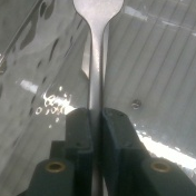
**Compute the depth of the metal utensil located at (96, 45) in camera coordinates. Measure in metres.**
0.116 m

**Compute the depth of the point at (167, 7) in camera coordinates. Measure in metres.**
0.231 m

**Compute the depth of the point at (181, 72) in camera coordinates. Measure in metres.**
0.209 m

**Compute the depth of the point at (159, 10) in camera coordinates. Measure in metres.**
0.231 m

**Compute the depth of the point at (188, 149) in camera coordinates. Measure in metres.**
0.186 m

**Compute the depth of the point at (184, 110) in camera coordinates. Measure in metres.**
0.197 m

